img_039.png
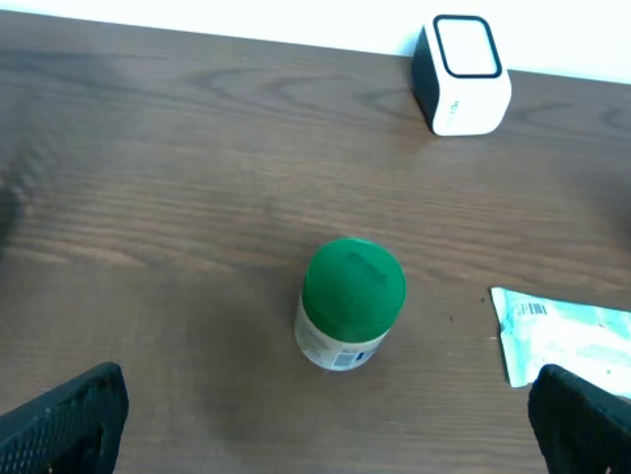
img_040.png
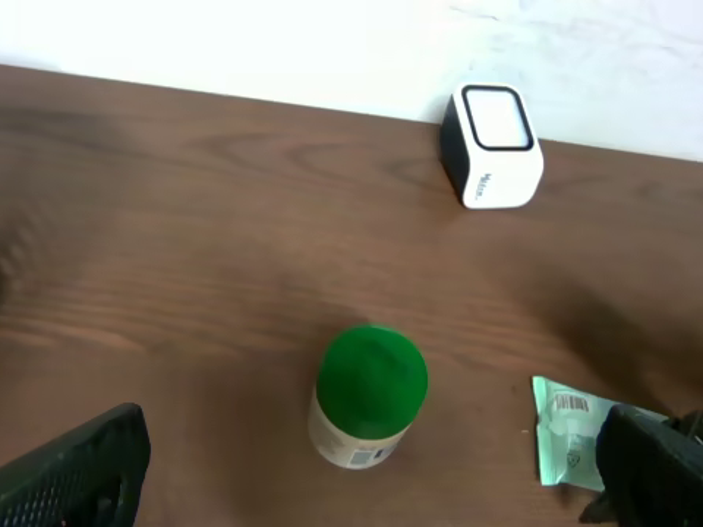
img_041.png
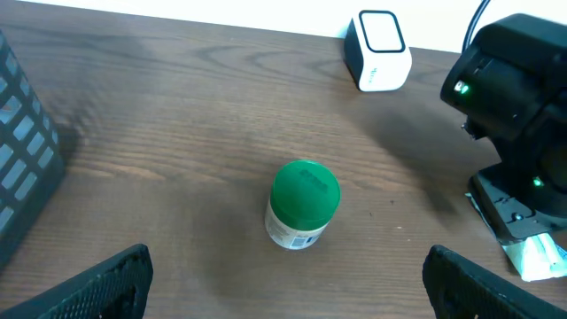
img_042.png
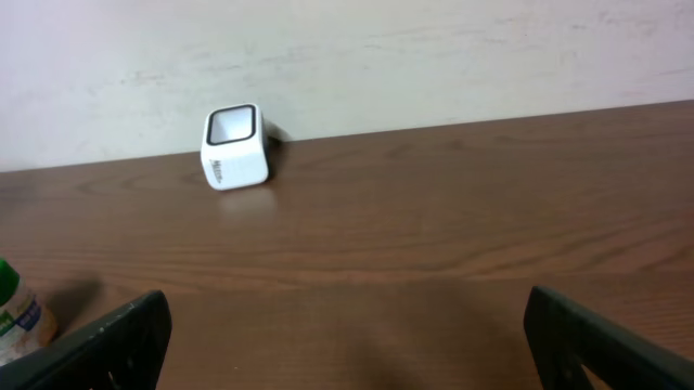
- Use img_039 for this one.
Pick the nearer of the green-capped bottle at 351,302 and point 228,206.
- Should be the green-capped bottle at 351,302.
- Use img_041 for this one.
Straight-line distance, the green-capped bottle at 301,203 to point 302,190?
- About 0.5 inches.
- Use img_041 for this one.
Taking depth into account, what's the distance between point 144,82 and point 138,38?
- I'd say 4.6 inches.
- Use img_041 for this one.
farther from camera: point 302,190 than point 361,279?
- no
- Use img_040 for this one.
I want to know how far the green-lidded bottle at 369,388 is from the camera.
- The depth is 10.8 inches.
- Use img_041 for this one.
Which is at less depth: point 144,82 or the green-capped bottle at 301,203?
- Looks like the green-capped bottle at 301,203.
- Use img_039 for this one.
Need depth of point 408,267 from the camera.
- Estimated at 15.1 inches.
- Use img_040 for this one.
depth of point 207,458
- Roughly 12.3 inches from the viewpoint.
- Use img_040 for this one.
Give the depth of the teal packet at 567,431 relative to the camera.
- The teal packet at 567,431 sits about 13.3 inches away.
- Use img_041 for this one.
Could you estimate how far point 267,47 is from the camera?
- It's about 20.9 inches away.
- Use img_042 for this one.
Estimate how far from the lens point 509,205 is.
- It's 14.8 inches away.
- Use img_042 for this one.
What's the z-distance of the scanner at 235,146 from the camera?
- The scanner at 235,146 sits about 18.7 inches away.
